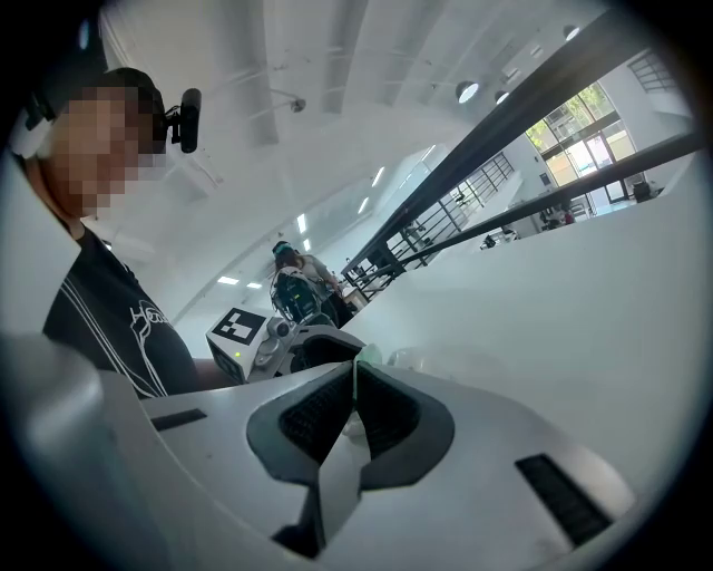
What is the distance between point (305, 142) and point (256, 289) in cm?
446.0

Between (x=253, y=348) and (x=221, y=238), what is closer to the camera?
(x=253, y=348)

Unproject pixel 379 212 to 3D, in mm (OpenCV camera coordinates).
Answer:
(828, -2564, 5888)

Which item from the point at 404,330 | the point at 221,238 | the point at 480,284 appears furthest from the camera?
the point at 221,238

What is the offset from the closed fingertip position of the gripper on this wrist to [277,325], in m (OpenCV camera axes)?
(-0.091, 0.000, 0.089)

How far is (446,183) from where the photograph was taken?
1.585 feet

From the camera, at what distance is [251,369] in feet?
0.52

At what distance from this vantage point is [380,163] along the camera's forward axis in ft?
9.70

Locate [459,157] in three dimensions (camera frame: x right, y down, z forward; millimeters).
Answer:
(298, -361, 377)

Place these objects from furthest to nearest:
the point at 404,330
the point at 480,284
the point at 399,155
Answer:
the point at 399,155 → the point at 404,330 → the point at 480,284

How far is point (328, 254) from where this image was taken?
18.389 ft

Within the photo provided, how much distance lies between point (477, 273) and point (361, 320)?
1.385ft

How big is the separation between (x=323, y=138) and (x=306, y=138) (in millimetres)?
317

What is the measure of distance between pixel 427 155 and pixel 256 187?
5698 mm

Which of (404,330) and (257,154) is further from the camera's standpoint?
(257,154)

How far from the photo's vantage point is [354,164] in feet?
9.16

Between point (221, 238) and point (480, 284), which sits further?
point (221, 238)

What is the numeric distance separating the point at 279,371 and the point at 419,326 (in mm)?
262

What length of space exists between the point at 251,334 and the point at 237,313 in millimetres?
40

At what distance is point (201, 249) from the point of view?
2026 mm

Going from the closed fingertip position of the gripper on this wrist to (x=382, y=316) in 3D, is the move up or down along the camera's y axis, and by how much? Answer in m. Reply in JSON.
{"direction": "down", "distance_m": 0.052}

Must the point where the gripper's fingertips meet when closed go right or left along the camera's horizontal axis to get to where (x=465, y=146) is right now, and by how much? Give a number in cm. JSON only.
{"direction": "right", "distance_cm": 30.9}

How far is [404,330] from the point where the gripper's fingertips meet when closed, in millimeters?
266

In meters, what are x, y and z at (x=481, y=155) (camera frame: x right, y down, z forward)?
(0.346, -0.351, 0.335)

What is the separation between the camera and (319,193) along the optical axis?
261.1cm

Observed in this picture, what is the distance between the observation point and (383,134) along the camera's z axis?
296.2cm

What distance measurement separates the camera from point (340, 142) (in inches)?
105.82
